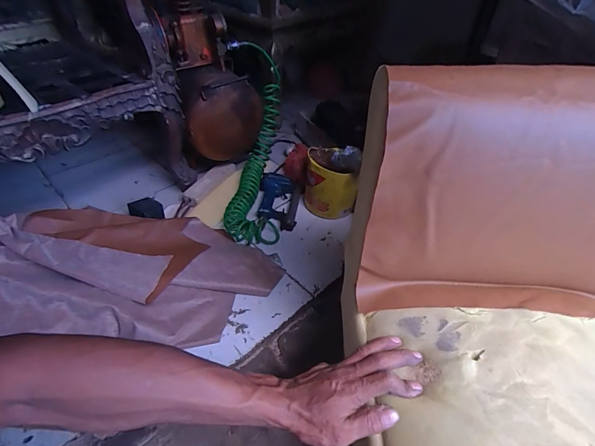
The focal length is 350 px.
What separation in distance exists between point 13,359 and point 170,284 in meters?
0.496

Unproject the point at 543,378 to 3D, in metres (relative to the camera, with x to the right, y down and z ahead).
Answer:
(0.269, 0.170, 0.378)

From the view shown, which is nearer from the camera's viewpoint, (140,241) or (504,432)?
(504,432)

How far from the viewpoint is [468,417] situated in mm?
352

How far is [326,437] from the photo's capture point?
35.5 cm

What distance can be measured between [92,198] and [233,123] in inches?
19.16

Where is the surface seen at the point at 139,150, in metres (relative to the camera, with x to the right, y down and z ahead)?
(-0.529, -0.241, 1.154)

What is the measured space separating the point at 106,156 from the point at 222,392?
103.1 centimetres

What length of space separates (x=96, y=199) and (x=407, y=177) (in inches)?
37.65

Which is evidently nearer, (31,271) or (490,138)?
(490,138)

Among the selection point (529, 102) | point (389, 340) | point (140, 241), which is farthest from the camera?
point (140, 241)

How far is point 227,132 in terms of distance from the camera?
95.6 centimetres

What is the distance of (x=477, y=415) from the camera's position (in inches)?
13.85

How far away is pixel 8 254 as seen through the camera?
71.9 centimetres

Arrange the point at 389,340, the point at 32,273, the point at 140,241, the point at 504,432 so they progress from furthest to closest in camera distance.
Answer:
1. the point at 140,241
2. the point at 32,273
3. the point at 389,340
4. the point at 504,432

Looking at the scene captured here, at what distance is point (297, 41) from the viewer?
1.205 m

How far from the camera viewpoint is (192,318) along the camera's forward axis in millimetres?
716

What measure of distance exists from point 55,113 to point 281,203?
0.569 m

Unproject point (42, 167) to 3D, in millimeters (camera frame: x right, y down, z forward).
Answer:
(-786, -171, 1063)

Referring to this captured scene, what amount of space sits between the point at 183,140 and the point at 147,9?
0.300 meters

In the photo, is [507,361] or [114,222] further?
[114,222]

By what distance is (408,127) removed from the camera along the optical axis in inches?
14.98

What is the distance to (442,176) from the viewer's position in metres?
0.398
